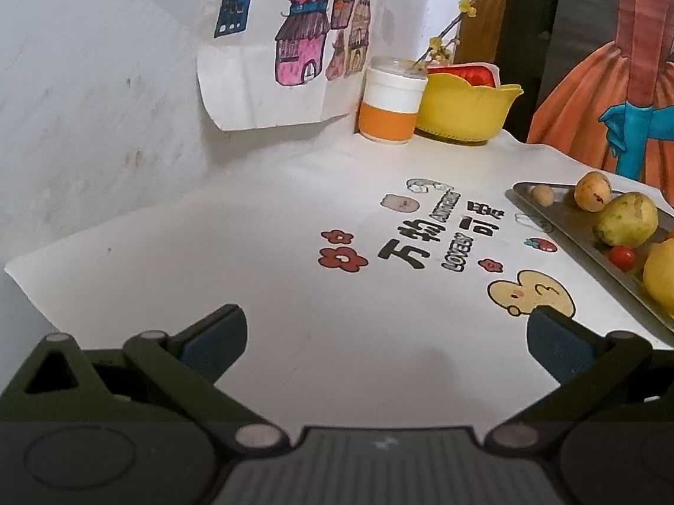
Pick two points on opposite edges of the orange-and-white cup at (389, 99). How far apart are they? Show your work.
Real size ~ 8.0 cm
Endpoints: (361, 94), (420, 106)
Size in pixels = sqrt((420 - 361)**2 + (106 - 94)**2) = 60 px
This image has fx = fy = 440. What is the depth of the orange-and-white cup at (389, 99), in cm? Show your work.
Depth = focal length * real size / size in pixels = 440 * 8.0 / 60 = 58.7 cm
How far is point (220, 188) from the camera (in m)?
0.326
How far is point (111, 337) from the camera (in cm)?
15.5
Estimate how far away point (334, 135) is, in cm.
53.7
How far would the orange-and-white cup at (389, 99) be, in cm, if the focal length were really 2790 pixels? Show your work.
Depth = focal length * real size / size in pixels = 2790 * 8.0 / 60 = 372.0 cm
